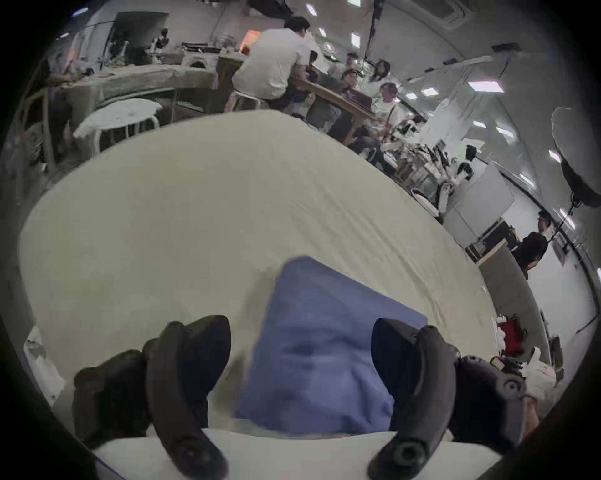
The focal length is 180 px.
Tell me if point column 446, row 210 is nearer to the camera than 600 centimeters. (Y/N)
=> Y
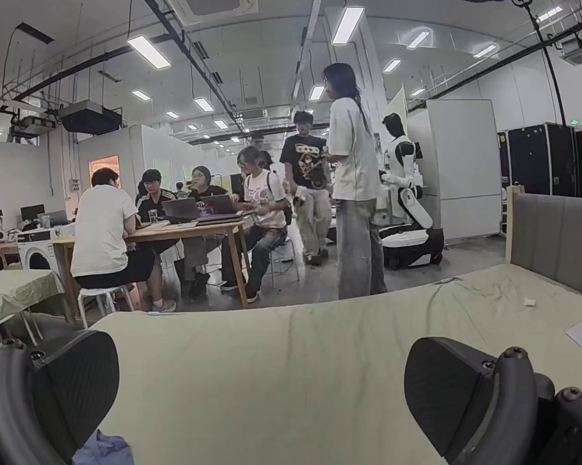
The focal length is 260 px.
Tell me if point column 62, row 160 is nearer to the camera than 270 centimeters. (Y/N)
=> N
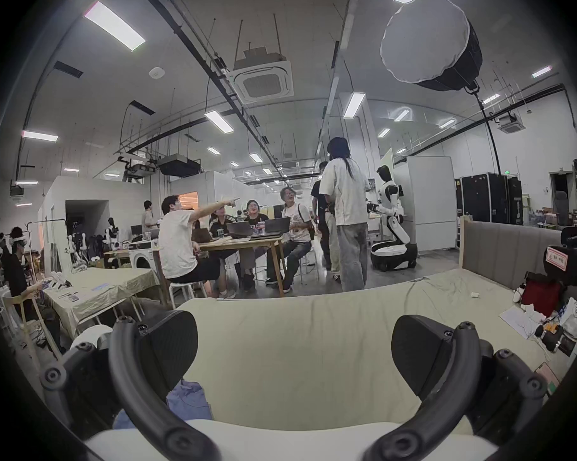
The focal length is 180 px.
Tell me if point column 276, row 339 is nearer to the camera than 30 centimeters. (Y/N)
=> N
